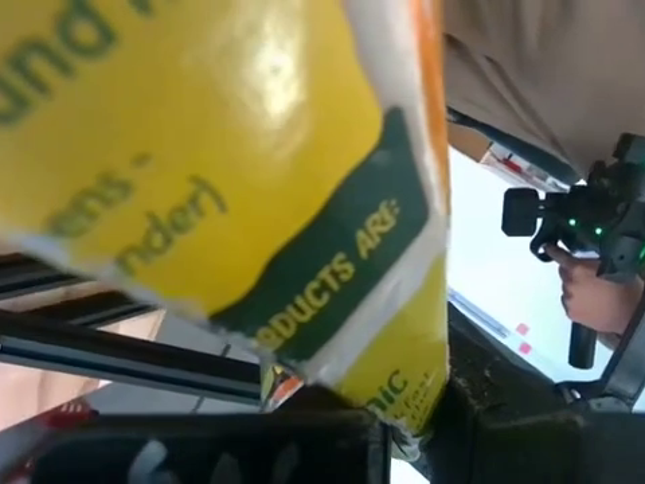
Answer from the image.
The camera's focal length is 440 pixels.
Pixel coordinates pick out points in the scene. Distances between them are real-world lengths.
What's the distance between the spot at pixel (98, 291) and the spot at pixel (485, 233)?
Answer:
Approx. 251.4 cm.
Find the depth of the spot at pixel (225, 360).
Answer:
Approx. 32.4 cm.
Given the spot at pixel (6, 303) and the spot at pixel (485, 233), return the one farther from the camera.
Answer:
The spot at pixel (485, 233).
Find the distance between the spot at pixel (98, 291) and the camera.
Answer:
Approx. 37.5 cm.
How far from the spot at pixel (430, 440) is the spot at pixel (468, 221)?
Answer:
Approx. 271.9 cm.
